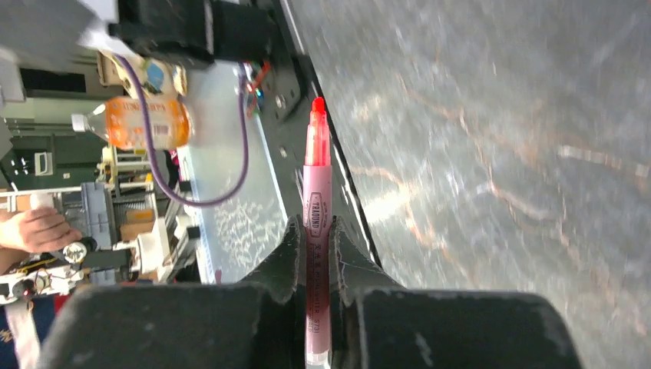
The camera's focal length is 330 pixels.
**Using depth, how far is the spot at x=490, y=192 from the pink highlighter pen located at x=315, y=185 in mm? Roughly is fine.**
Roughly 118 millimetres.

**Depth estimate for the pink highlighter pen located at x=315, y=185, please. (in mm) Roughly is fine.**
Roughly 120 millimetres.

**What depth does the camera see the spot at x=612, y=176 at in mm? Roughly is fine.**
Roughly 142 millimetres.

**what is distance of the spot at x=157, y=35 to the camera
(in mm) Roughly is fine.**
Roughly 278 millimetres.

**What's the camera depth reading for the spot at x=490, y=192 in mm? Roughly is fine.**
Roughly 186 millimetres.

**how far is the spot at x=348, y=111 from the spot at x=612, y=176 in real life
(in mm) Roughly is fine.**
Roughly 185 millimetres.

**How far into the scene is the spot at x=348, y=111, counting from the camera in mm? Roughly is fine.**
Roughly 283 millimetres.

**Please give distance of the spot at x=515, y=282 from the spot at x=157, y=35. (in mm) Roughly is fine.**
Roughly 319 millimetres.

